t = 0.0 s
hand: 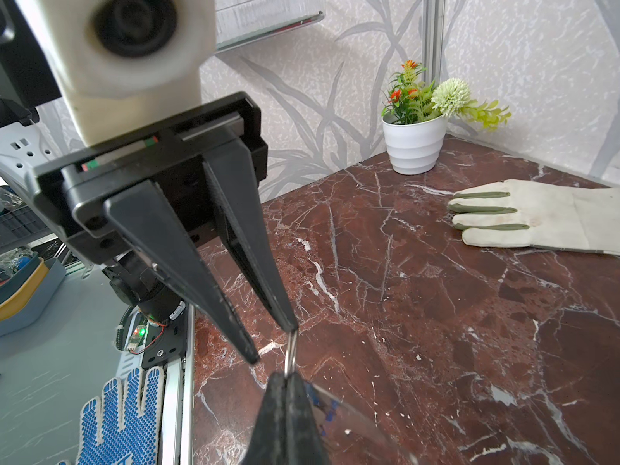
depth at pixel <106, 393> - 0.353 m
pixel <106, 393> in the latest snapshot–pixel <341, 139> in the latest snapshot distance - 0.732 m
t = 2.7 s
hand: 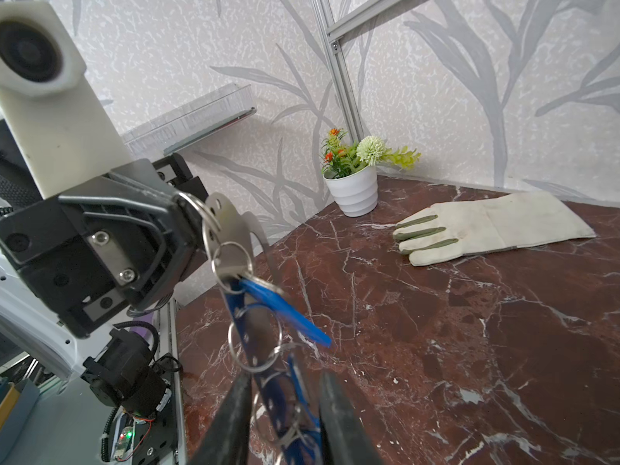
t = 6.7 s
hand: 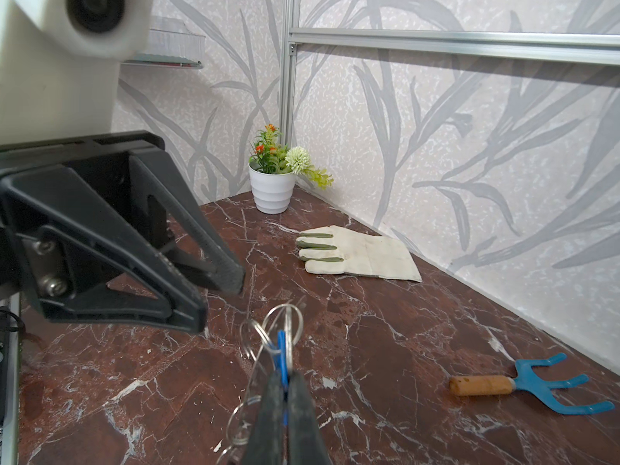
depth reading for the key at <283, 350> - 0.093 m
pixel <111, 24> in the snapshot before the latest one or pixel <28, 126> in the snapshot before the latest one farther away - pixel <111, 24> in the snapshot before the latest one
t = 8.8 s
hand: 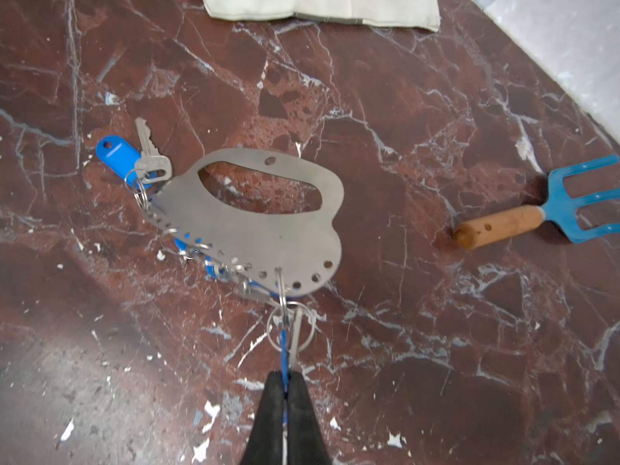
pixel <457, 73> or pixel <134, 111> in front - pixel <134, 111>
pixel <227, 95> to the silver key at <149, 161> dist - 0.084 m
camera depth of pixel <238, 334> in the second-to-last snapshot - 0.409 m
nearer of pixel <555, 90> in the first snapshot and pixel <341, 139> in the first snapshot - pixel <555, 90> in the first snapshot
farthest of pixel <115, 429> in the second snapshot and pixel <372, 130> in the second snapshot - pixel <372, 130> in the second snapshot
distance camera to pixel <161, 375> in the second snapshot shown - 0.481 m
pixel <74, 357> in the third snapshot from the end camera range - 0.332 m
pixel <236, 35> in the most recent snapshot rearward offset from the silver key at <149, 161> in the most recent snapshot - 0.045 m
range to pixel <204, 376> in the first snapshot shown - 0.360 m
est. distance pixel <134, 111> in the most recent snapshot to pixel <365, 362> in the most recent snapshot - 0.260 m
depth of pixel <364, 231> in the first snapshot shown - 0.519 m
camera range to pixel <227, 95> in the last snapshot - 0.218 m
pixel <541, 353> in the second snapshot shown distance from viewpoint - 0.322 m
